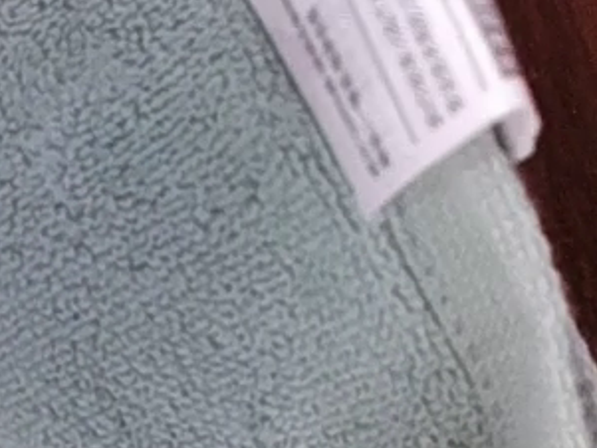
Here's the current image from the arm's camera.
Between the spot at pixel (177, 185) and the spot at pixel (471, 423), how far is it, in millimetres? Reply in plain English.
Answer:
The segment joining the spot at pixel (471, 423) and the spot at pixel (177, 185) has a length of 42mm.
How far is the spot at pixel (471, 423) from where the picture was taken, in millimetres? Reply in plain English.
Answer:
The spot at pixel (471, 423) appears at a camera distance of 67mm.
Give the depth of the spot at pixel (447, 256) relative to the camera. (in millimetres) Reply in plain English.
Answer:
The spot at pixel (447, 256) sits 65mm from the camera.
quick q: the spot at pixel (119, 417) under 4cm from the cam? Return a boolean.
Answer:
false
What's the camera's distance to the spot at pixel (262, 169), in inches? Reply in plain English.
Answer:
The spot at pixel (262, 169) lies at roughly 2.9in from the camera.
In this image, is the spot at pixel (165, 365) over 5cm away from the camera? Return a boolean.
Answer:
true
